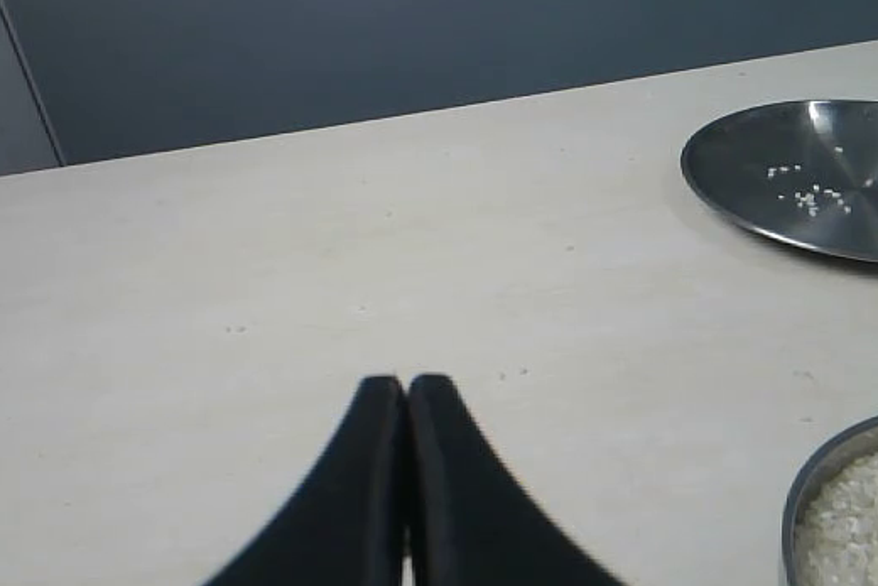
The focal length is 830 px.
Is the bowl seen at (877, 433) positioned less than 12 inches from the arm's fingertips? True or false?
true
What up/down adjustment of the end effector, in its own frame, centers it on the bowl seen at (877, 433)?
3.4 inches down
